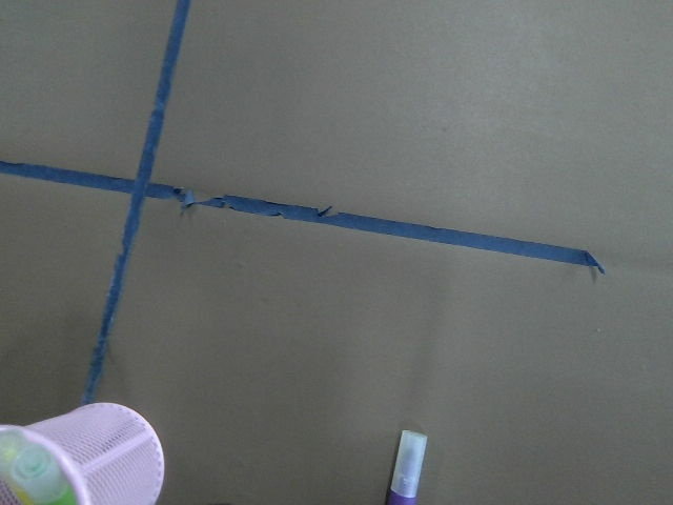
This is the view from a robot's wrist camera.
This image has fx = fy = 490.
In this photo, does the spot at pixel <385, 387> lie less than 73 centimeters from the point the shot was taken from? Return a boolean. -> true
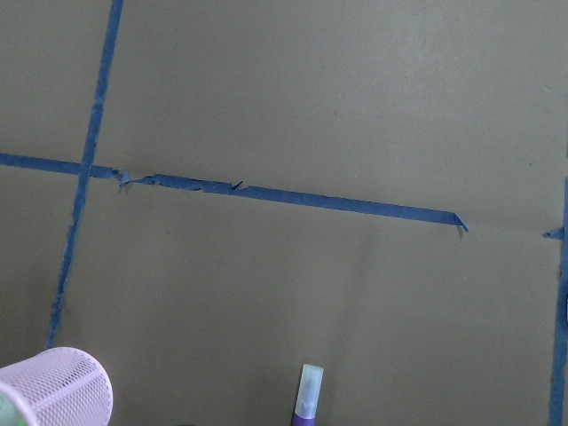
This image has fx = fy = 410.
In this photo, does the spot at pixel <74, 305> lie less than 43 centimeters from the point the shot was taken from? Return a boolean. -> true
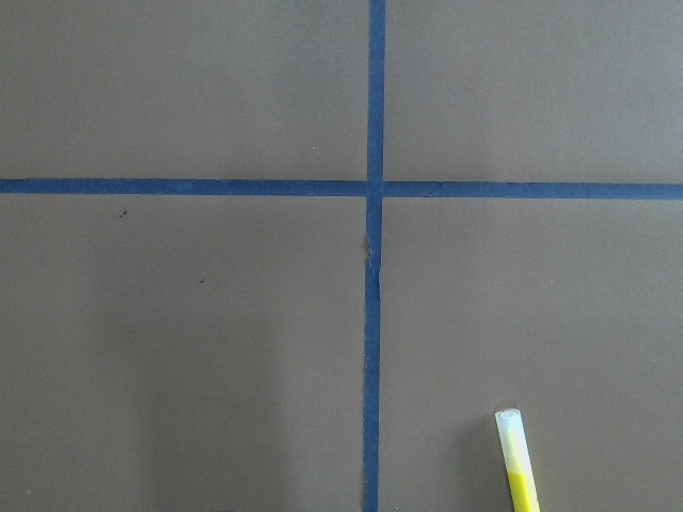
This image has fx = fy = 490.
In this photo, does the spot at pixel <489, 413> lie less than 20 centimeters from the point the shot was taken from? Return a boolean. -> false
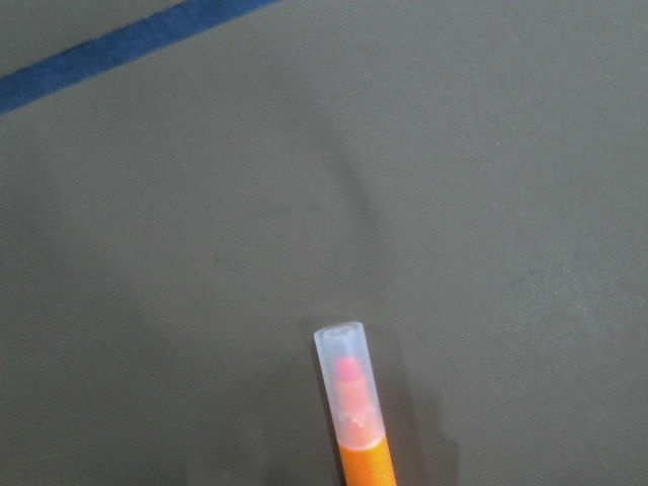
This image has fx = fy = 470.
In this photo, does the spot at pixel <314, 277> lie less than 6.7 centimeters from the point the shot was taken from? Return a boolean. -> false
